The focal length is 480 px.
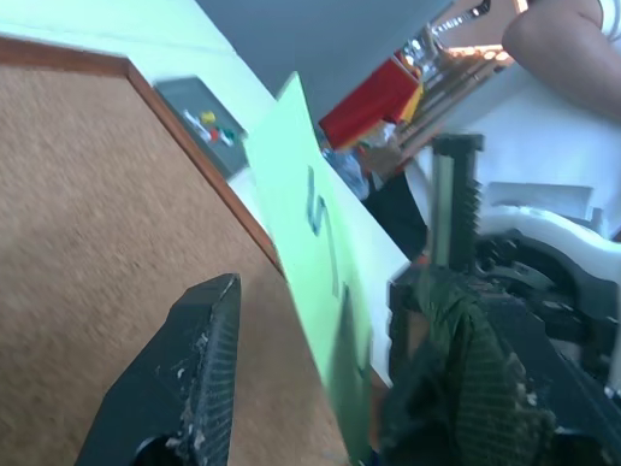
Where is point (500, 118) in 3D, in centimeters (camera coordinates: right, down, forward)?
(29.3, -17.7, 75.0)

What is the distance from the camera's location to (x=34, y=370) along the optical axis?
144 mm

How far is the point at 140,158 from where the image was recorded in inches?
10.62

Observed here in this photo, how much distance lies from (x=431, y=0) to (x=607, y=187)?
38.4cm

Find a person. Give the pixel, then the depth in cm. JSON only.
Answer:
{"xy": [608, 75], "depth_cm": 63.4}

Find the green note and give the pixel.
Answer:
(313, 220)

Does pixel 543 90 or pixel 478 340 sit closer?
pixel 478 340

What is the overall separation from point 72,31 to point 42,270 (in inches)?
8.69

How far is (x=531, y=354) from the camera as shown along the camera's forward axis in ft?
0.224

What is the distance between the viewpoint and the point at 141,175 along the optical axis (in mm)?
260

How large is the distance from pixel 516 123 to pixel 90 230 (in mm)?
694

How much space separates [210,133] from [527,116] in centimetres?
54.6

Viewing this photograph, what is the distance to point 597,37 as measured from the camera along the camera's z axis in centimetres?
63.6

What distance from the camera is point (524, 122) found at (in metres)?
0.732

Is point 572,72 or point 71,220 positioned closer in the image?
point 71,220

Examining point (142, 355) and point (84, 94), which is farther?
point (84, 94)

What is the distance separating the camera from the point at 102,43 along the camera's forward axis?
0.343 meters

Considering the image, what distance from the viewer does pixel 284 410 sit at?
0.757ft

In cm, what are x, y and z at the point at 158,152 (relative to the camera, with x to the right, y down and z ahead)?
(-9.4, -5.0, 29.2)
